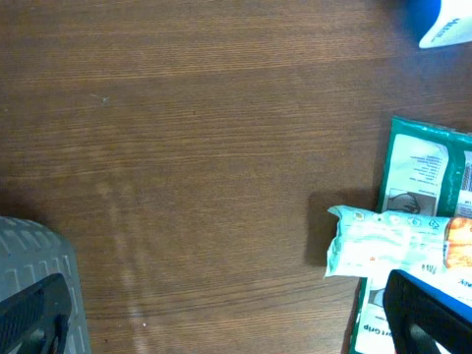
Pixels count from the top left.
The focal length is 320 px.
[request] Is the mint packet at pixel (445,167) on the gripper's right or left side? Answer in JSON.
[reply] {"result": "right"}
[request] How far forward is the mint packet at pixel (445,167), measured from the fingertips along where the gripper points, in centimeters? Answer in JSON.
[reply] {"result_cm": 25}
